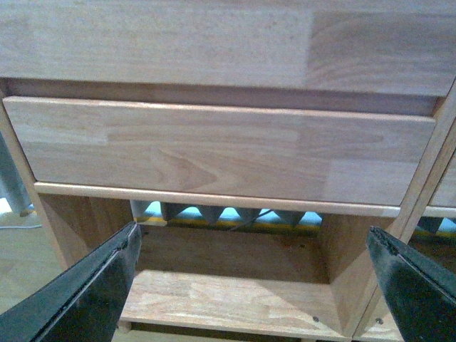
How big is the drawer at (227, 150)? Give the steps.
Actual size ≈ 54.1 cm
Endpoints: (18, 138), (417, 161)
Apparent size = √((417 − 18)² + (161 − 138)²) = 400 px
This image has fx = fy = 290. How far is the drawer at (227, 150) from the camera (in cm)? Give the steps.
Depth = focal length × actual size ÷ apparent size = 290 × 54.1 ÷ 400 = 39.2 cm
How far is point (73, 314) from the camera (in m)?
0.066
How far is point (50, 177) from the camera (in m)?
0.428
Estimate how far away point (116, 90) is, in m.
0.350
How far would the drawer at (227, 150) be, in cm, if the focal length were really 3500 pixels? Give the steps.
Depth = focal length × actual size ÷ apparent size = 3500 × 54.1 ÷ 400 = 473.4 cm
